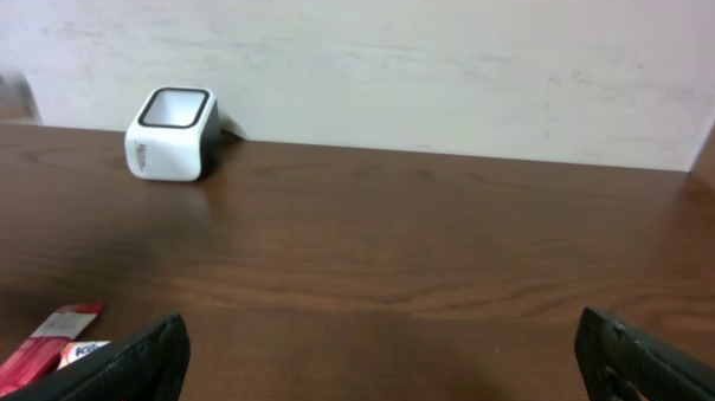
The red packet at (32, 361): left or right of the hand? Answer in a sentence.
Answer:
Compared with the jaws, the red packet at (32, 361) is off to the left.
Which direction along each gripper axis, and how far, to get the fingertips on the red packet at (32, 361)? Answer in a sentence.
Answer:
The fingertips will meet the red packet at (32, 361) after a gripper-frame move of 8.8 in to the left, 4.9 in down and 4.3 in forward.
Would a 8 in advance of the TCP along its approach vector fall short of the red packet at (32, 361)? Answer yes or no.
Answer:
No
